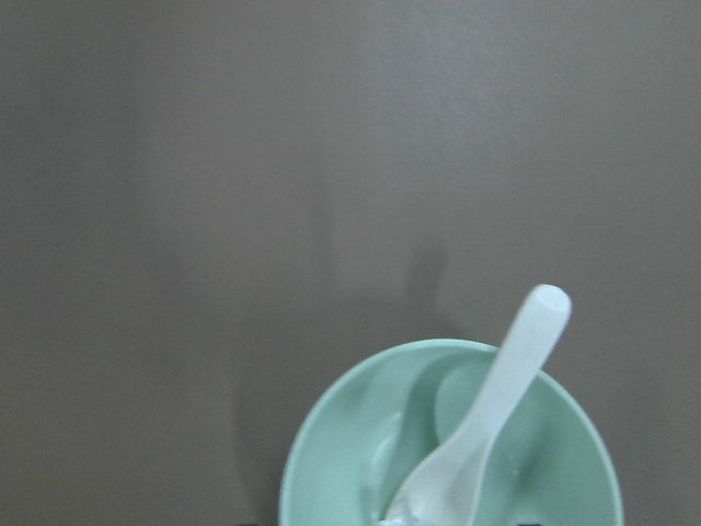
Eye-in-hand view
[request] How distant is the point at (303, 70) from the point at (609, 92)? (in mm) Answer in JSON.
[reply] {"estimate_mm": 178}
[request] Need to know the nearer one: the point at (658, 37) or the point at (405, 365). Answer in JSON.
[reply] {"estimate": "point at (405, 365)"}
[request] Give an estimate of the distance between the point at (405, 365) and the point at (503, 477). (in mm) Answer in JSON.
[reply] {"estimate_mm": 80}
